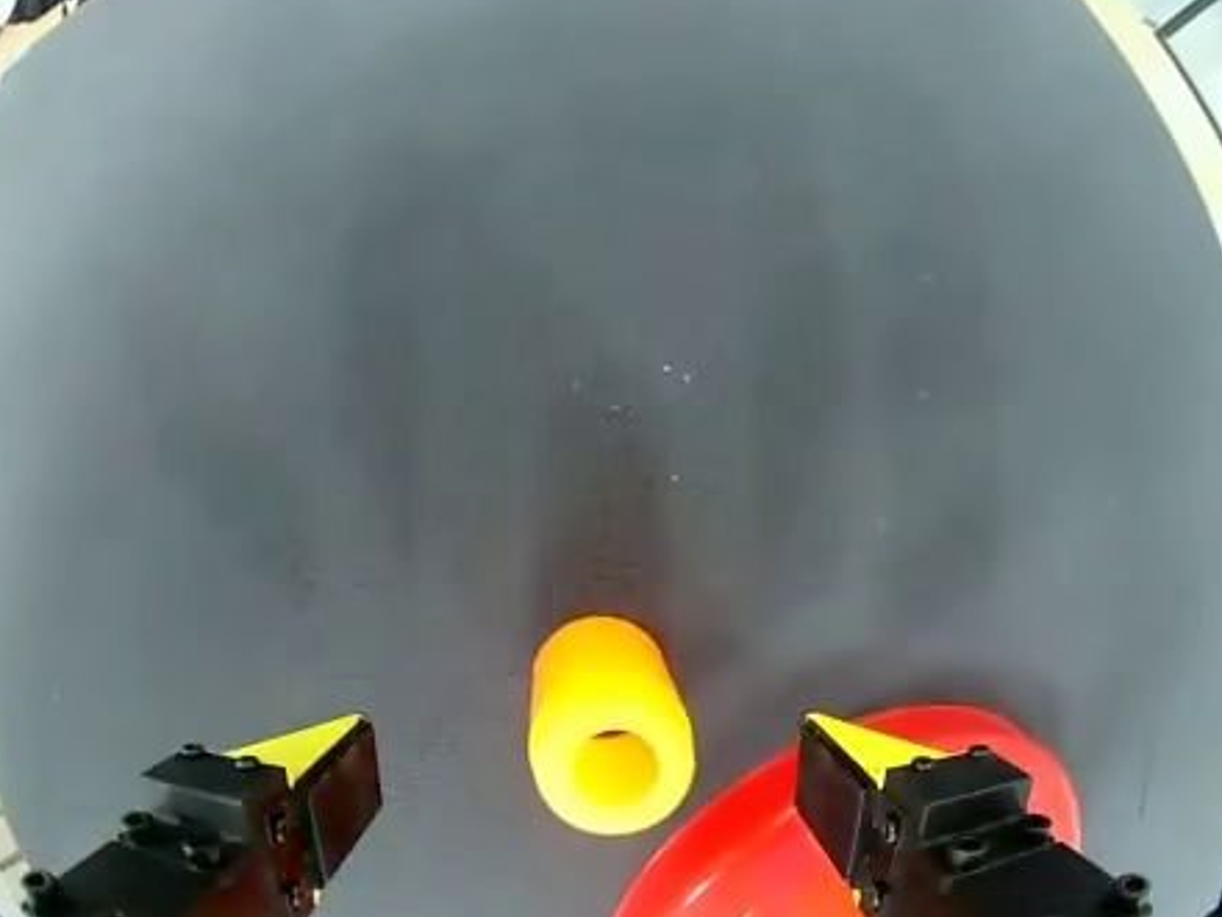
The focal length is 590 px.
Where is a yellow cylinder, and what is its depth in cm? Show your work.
Pixel: (615, 754)
Edges: (531, 726), (690, 726)
Size in the image = 690 − 531 = 159 px
Physical size ≈ 2.5 cm
Depth = focal length × physical size ÷ size in the image = 590 × 2.5 ÷ 159 = 9.3 cm
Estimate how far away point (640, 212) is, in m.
0.138
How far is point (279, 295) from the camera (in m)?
0.133
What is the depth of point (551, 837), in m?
0.139
